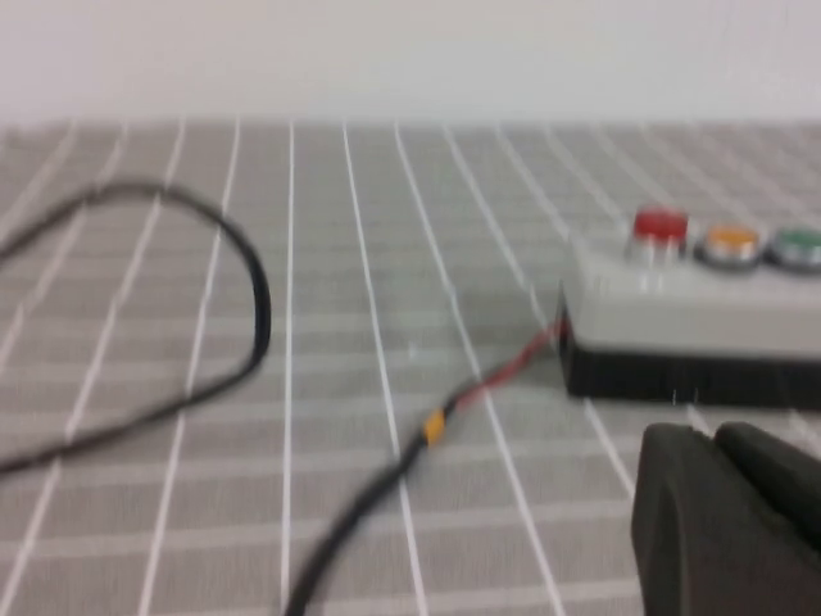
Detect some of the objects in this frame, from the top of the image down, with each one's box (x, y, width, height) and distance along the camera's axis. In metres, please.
black cable: [0, 181, 272, 298]; 0.556 m
black cable: [284, 363, 223, 253]; 0.321 m

